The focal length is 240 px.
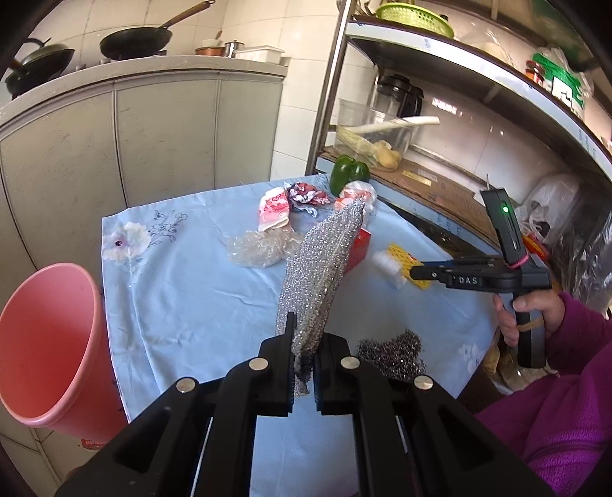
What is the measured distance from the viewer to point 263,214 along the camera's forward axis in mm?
348

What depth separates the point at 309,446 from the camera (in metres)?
0.139

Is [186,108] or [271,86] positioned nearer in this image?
[186,108]

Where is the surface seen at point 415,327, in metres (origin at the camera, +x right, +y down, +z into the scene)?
(0.131, 0.079, 0.249)

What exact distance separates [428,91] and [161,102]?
90.6 centimetres

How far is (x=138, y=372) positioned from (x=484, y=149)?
3.393ft

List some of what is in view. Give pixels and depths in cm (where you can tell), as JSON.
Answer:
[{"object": "table", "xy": [184, 291], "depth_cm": 23.1}, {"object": "pink bucket", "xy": [46, 337]}]

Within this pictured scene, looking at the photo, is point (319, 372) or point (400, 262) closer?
point (319, 372)

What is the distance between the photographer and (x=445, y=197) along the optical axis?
51.8 cm

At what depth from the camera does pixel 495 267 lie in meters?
0.186

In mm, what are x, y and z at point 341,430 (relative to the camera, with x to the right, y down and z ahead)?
(30, 137, 152)

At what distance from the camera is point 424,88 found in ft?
1.985

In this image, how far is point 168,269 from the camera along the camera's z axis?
9.71 inches

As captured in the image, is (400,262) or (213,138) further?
(213,138)

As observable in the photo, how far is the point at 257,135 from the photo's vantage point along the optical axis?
3.193ft

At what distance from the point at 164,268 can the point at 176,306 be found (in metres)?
0.059

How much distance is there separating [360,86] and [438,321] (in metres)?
0.911

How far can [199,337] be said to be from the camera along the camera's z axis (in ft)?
0.640
